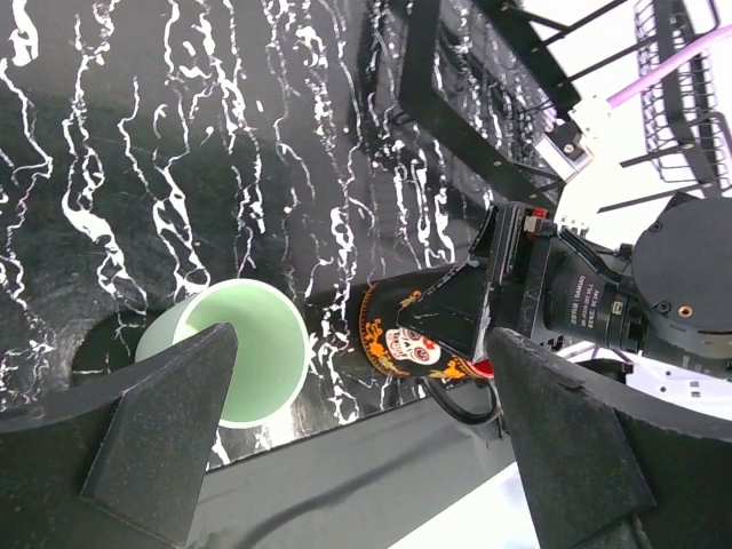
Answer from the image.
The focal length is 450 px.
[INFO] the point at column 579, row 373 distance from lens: 102 millimeters
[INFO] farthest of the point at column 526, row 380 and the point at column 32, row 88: the point at column 32, row 88
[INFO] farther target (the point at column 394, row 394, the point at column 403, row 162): the point at column 403, row 162
